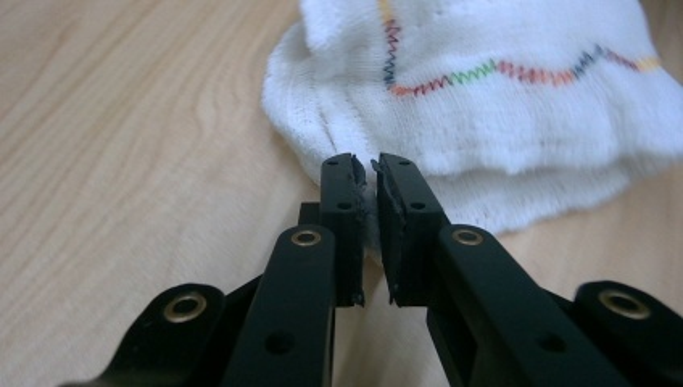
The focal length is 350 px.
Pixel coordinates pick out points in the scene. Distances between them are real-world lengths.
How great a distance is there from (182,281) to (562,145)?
117mm

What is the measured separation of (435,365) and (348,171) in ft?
0.19

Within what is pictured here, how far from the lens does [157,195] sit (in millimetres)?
114

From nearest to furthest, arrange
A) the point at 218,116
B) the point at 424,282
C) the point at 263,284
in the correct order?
the point at 263,284 → the point at 424,282 → the point at 218,116

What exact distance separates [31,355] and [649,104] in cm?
18.4

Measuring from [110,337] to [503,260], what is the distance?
10.3 centimetres

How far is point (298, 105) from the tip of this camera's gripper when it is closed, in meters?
0.04

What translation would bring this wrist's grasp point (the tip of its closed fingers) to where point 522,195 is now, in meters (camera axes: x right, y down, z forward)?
(0.050, -0.006, 0.003)

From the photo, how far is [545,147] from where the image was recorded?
0.10 meters

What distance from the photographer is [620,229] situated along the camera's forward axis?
11.8cm

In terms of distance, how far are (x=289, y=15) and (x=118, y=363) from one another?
0.15 m

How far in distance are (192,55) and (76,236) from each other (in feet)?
0.26

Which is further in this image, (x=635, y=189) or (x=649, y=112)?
(x=635, y=189)

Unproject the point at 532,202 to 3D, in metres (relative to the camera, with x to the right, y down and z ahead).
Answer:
(0.065, 0.003, 0.116)

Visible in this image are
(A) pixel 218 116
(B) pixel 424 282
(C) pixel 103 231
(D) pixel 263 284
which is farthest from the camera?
(A) pixel 218 116

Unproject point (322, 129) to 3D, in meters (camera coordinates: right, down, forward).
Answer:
(-0.005, -0.020, 0.110)

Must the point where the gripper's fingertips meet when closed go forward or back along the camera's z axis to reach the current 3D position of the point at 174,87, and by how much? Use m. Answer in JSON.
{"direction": "forward", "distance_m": 0.021}

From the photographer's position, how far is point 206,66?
13.9cm

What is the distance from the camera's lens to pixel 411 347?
0.10 meters

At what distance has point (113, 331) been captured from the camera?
0.316 feet

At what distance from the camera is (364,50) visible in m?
0.12

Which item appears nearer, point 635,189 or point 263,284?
point 263,284

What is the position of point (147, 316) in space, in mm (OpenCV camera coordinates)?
(-32, 21, 58)

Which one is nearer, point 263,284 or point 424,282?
point 263,284

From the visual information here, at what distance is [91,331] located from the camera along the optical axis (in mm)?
96

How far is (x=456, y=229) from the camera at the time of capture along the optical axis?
0.08m

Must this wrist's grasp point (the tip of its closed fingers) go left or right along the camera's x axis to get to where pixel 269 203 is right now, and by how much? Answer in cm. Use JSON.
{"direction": "left", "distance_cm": 3.4}
